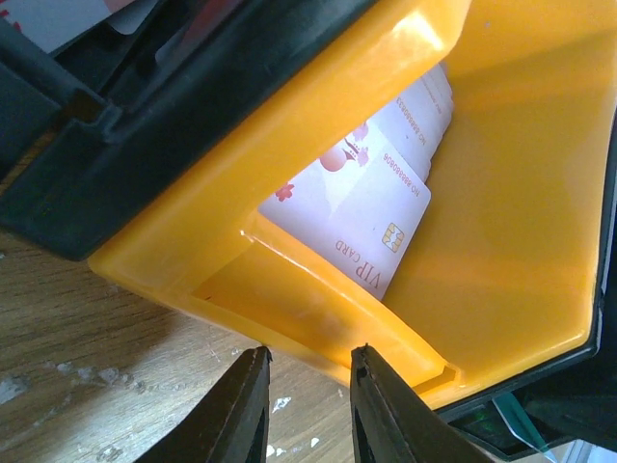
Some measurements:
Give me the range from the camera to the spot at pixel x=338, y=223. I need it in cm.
Approximately 12.4 centimeters.

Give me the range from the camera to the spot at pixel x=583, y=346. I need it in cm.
Approximately 11.3 centimeters.

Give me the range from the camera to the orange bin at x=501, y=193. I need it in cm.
Approximately 15.0 centimeters.

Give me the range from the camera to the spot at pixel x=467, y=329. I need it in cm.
Approximately 12.7 centimeters.

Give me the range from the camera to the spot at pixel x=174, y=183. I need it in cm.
Approximately 5.4 centimeters.

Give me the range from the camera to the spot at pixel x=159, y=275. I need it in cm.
Approximately 6.1 centimeters.

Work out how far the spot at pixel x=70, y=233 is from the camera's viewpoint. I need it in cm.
That's 5.5 centimeters.

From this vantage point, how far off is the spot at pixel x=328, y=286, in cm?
8.1 centimeters, roughly.

